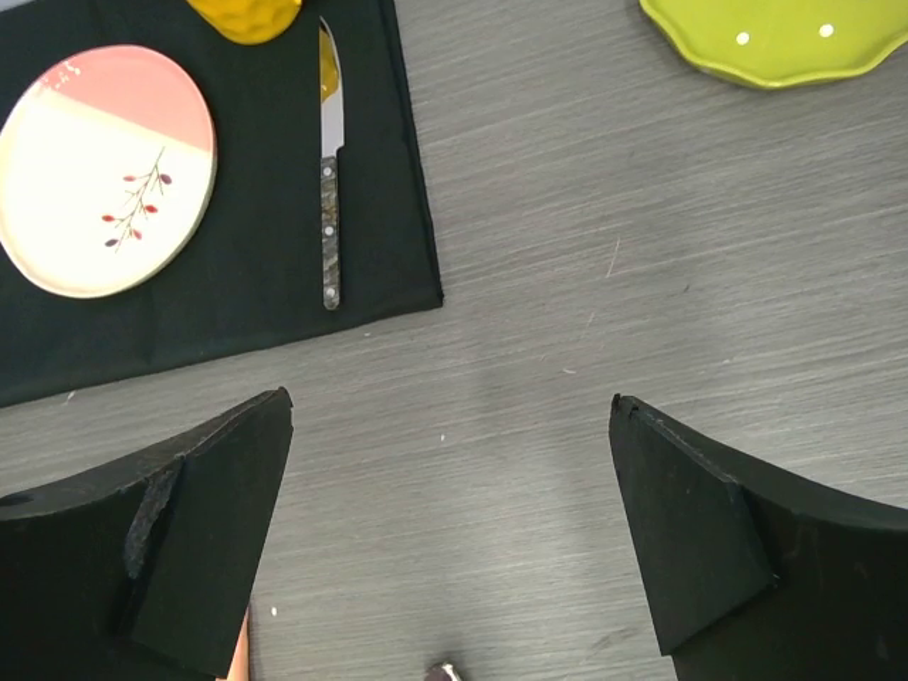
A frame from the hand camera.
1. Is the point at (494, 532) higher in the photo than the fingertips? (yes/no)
No
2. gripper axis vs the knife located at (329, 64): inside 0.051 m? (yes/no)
No
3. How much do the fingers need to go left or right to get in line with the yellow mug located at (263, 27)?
Left: 14.6 cm
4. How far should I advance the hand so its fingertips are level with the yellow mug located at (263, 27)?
36.9 cm
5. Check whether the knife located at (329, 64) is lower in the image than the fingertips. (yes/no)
No
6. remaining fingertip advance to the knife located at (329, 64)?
35.0 cm
